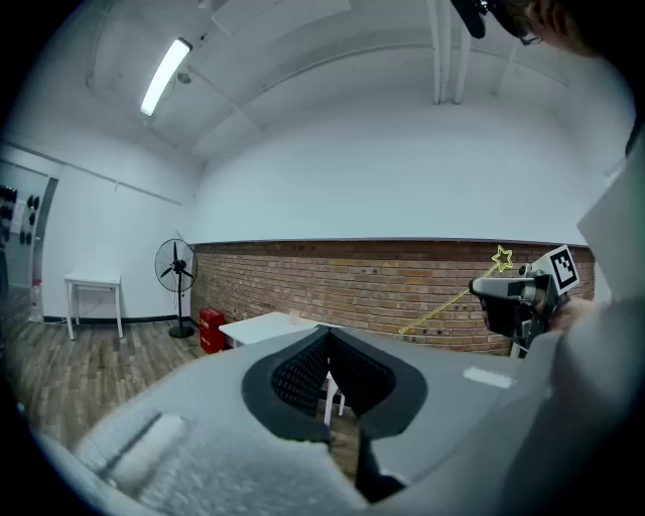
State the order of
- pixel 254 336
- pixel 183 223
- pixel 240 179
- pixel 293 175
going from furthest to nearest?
pixel 183 223 > pixel 240 179 > pixel 293 175 > pixel 254 336

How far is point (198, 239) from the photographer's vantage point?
2021mm

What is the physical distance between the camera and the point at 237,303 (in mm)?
1637

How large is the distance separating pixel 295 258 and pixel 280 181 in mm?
781

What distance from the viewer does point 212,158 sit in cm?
230.8

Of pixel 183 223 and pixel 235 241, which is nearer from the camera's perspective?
pixel 235 241

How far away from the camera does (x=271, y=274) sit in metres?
1.466

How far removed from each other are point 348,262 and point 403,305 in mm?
518

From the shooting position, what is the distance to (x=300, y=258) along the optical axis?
1353mm

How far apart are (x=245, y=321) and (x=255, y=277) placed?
613 mm

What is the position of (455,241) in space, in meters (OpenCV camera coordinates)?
(0.923, -0.101, 0.873)

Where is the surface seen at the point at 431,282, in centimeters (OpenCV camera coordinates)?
(74.4, 18.6, 91.2)

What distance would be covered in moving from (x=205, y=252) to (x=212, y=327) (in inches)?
50.16

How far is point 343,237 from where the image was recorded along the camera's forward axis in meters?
1.070

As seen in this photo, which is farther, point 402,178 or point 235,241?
point 235,241

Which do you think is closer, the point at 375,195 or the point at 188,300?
the point at 375,195

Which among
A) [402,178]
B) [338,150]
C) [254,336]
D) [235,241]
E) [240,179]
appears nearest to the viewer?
[254,336]

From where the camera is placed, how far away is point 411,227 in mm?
895

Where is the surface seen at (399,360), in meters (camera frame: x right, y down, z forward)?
(0.037, 0.051, 0.061)

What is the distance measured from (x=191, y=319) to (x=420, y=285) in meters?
3.483

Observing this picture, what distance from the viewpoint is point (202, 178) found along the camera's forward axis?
7.816ft

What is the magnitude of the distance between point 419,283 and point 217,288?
2.351 meters

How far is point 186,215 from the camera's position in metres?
2.254
